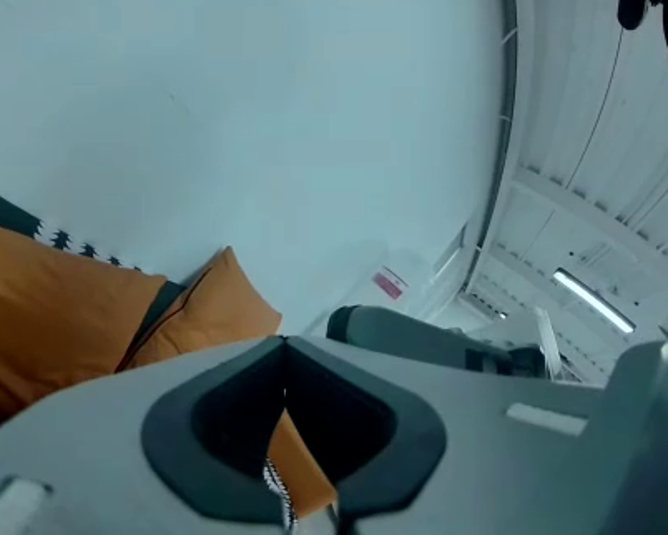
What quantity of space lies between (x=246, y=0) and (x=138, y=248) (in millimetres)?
629

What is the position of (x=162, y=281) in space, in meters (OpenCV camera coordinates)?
(-0.378, 0.046, 0.483)

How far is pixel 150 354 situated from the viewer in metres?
0.514

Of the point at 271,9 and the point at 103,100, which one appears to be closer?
the point at 103,100

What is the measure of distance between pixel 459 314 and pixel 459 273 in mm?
1693

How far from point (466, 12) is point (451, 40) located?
8.18 inches

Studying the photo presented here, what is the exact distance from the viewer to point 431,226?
5.964ft

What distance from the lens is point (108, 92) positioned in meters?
0.265

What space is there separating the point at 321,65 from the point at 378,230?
84.3 centimetres

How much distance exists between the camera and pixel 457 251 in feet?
12.740

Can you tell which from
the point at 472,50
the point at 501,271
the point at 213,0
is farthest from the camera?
the point at 501,271

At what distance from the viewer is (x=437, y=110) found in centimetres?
102.2

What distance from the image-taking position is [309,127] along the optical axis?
0.626m

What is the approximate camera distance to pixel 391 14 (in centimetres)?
54.5

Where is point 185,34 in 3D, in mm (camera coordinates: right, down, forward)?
(-266, -434, 287)

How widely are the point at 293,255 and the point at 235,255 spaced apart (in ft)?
0.805

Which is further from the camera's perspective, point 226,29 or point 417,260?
point 417,260

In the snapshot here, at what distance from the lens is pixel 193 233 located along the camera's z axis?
585 millimetres

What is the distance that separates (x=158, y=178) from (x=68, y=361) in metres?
0.420

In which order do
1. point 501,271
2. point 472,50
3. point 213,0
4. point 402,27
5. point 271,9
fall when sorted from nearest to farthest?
point 213,0 → point 271,9 → point 402,27 → point 472,50 → point 501,271

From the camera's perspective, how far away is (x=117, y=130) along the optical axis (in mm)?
319

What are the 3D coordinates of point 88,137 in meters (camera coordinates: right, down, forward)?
(-0.455, -0.228, 0.288)

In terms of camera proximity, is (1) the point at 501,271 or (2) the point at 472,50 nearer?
(2) the point at 472,50
